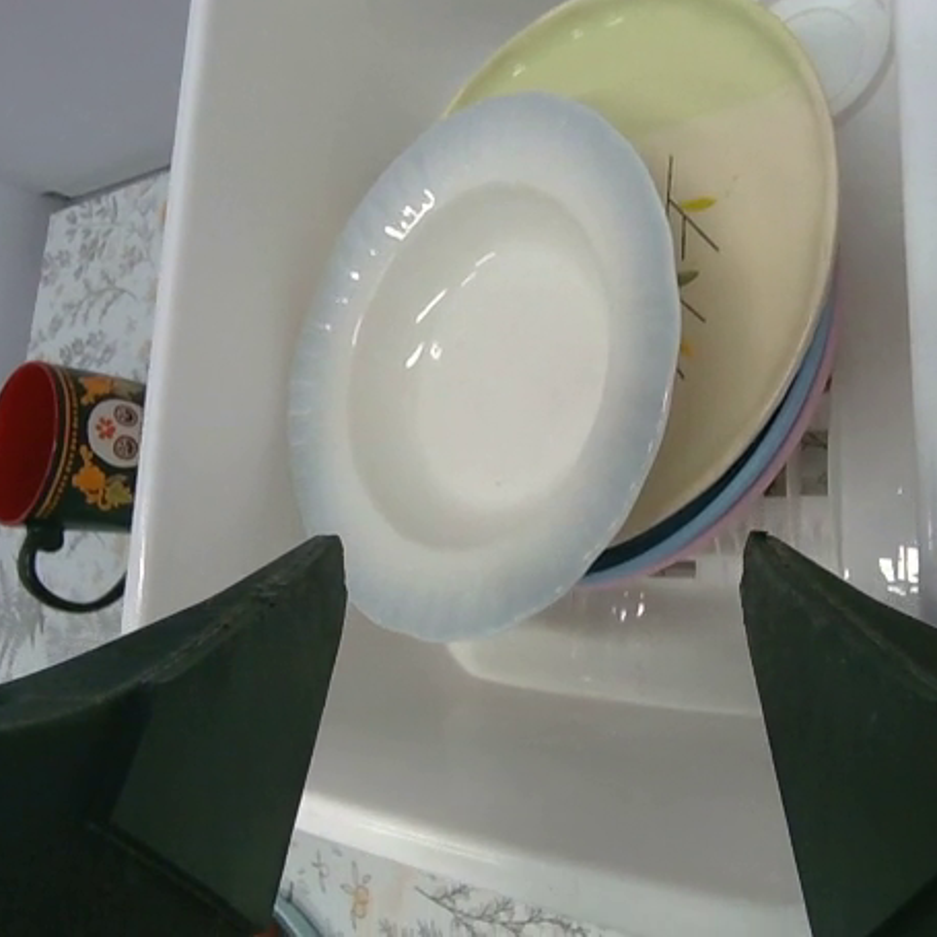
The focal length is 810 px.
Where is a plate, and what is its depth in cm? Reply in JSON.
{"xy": [489, 349], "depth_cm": 29.1}
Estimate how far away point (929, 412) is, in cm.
14.3
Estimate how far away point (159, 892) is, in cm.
8.0
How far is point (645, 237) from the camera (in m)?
0.22
